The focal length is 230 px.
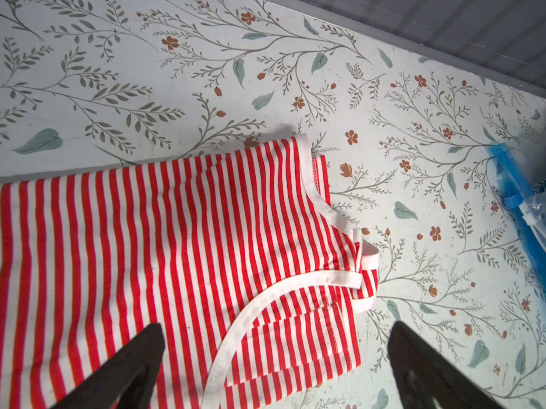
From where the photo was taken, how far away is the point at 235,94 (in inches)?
9.38

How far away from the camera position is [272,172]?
0.684 feet

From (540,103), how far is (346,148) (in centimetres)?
37.2

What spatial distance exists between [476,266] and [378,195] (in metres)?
0.143

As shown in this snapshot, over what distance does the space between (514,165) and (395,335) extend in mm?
357

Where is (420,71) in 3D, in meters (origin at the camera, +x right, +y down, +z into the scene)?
(0.201, -0.169, 0.311)

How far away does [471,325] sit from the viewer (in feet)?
0.815

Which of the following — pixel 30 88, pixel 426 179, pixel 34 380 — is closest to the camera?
pixel 34 380

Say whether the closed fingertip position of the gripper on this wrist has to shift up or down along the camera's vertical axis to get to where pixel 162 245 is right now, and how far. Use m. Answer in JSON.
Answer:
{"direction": "up", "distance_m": 0.019}

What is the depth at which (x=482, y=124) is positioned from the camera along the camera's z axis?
31.9 cm

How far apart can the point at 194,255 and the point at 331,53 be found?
0.267m

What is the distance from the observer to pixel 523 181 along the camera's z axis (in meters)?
0.296

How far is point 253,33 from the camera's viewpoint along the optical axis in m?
0.258

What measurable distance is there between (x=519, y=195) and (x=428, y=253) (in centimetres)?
15.4

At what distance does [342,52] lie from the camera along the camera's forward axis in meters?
0.284

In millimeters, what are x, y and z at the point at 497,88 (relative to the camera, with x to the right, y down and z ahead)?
(338, -164, 343)

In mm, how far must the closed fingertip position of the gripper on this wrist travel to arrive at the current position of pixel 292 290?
111

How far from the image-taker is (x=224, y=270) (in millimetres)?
193

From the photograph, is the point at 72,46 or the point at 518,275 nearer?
the point at 72,46

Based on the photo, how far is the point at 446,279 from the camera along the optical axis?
253 mm

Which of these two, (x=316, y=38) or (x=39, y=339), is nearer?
(x=39, y=339)

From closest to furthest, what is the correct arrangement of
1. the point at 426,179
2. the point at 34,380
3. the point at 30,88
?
the point at 34,380, the point at 30,88, the point at 426,179

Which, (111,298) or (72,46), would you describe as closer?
(111,298)

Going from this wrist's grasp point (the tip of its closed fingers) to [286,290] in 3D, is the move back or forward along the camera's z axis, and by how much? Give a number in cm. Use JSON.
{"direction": "forward", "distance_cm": 10.6}

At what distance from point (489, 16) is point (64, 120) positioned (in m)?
0.514

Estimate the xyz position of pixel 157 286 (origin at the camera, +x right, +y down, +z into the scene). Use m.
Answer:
(-0.090, 0.060, 0.180)

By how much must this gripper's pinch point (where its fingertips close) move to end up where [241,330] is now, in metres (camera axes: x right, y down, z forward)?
(-0.026, 0.045, 0.091)
